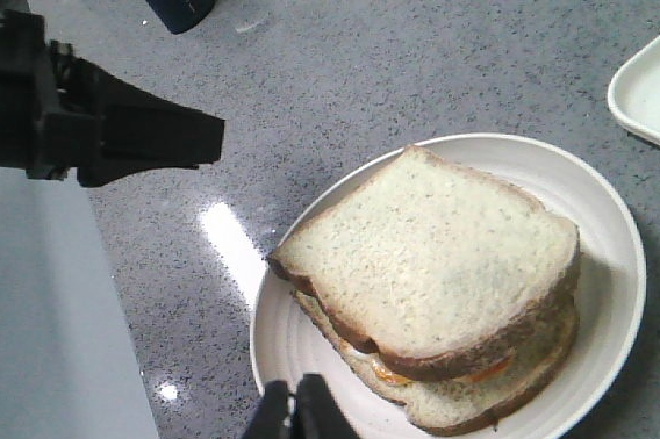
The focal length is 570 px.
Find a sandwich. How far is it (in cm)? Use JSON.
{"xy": [437, 275], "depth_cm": 25.7}
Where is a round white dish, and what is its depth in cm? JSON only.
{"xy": [289, 348], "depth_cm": 33.0}
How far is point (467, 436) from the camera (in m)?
0.258
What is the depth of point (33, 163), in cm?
26.5
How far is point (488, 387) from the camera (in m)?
0.252
